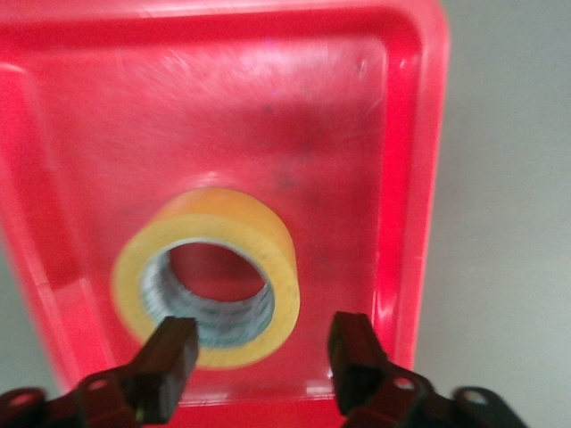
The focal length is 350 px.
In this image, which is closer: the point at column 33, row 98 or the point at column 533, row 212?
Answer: The point at column 33, row 98
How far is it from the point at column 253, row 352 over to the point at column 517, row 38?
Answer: About 25.1 cm
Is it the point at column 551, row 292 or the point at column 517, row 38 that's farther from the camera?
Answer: The point at column 551, row 292
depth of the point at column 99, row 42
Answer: About 19.4 cm
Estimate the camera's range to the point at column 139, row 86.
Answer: About 20.7 cm
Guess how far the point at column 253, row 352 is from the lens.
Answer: About 22.4 cm
